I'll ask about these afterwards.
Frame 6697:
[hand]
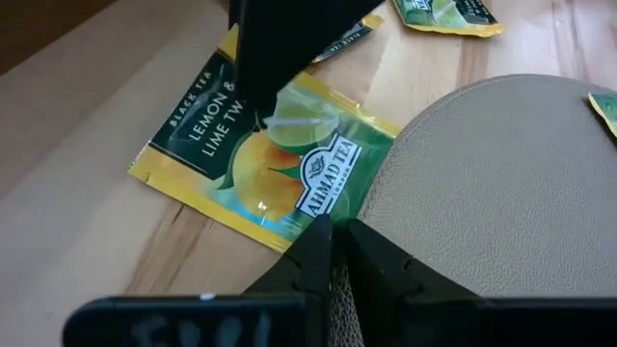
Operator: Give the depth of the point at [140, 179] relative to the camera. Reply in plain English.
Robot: About 0.089 m from the camera.
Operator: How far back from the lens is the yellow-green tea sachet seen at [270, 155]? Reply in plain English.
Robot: Roughly 0.101 m from the viewpoint.
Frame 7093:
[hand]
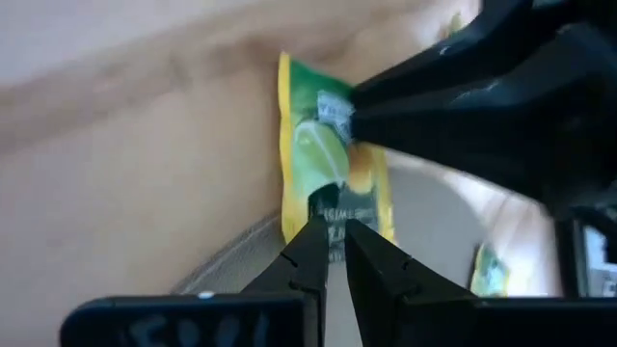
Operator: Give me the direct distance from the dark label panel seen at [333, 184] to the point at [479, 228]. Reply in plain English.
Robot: I'd say 0.164 m.
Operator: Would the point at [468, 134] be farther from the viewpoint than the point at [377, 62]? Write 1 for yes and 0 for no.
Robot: 0
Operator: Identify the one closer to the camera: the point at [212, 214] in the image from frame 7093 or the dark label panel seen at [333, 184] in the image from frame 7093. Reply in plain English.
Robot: The point at [212, 214] in the image from frame 7093 is closest.
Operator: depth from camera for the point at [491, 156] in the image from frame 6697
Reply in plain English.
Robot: About 0.125 m.
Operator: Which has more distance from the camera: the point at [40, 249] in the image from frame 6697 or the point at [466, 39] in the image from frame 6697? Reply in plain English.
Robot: The point at [466, 39] in the image from frame 6697, I'd say.
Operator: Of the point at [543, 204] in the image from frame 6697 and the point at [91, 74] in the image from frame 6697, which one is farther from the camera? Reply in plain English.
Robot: The point at [543, 204] in the image from frame 6697, it's more distant.
